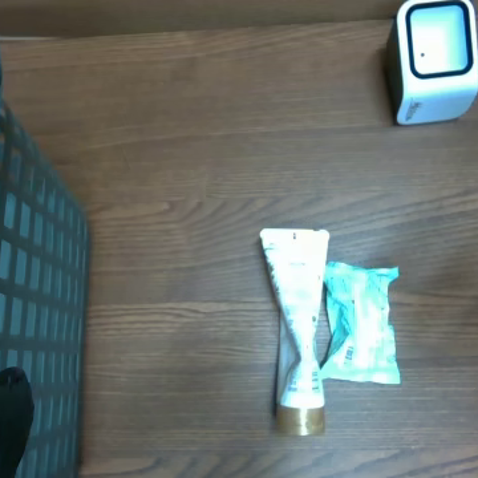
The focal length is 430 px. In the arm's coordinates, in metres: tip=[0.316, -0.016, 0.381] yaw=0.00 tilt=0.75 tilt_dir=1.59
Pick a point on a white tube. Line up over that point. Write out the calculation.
White tube: at (294, 246)
Where the gripper would land: (254, 375)
Error right in the image ~ 0.042 m
Error up in the image ~ 0.136 m
Image right, in the arm's axes = (cos(yaw), sin(yaw)) = (cos(0.00), sin(0.00)) = (1.000, 0.000)
Image up, in the arm's axes = (-sin(yaw), cos(yaw)) = (0.000, 1.000)
Move = error right * image right + error up * image up = 0.042 * (1.000, 0.000) + 0.136 * (0.000, 1.000) = (0.042, 0.136) m
Goal = tip + move = (0.316, -0.016) + (0.042, 0.136) = (0.358, 0.120) m
Length of the move = sqrt(0.042**2 + 0.136**2) = 0.142 m
Already lined up (within 0.02 m)? 0.142 >= 0.02, so no
